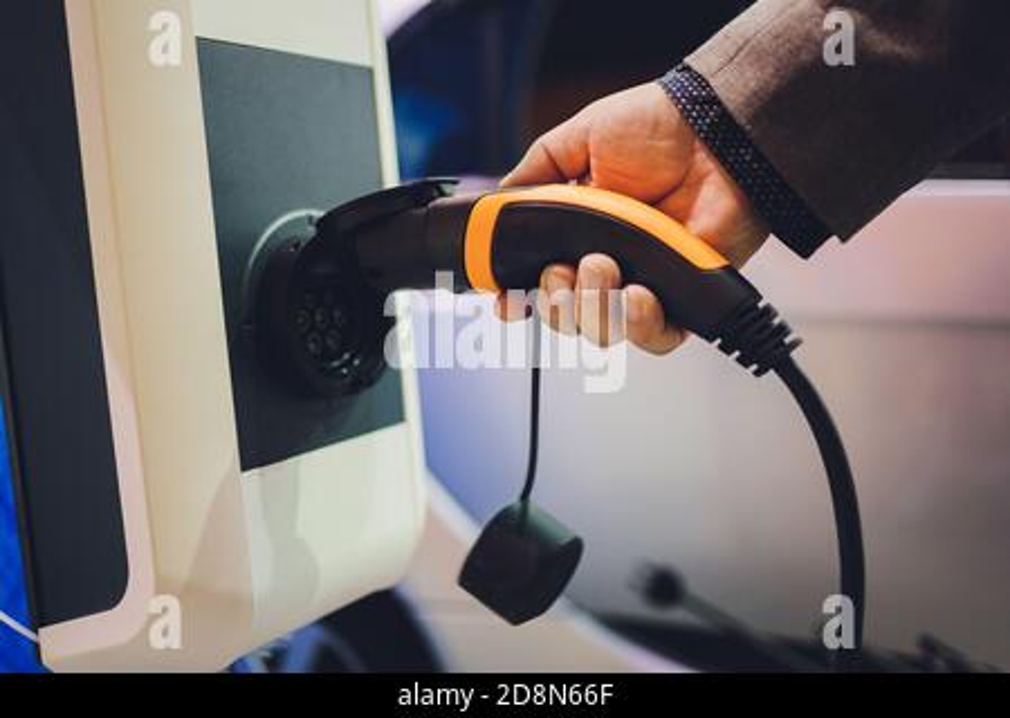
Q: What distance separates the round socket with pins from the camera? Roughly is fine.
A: approx. 88 centimeters
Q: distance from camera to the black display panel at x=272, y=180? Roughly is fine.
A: approx. 87 centimeters
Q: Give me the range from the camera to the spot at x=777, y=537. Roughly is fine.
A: approx. 122 centimeters
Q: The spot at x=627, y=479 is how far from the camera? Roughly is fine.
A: approx. 126 centimeters
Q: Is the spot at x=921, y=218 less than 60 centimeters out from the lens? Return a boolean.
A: false
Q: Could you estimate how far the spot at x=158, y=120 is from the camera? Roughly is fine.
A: approx. 80 centimeters
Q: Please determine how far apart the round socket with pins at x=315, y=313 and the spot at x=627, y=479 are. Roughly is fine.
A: approx. 46 centimeters
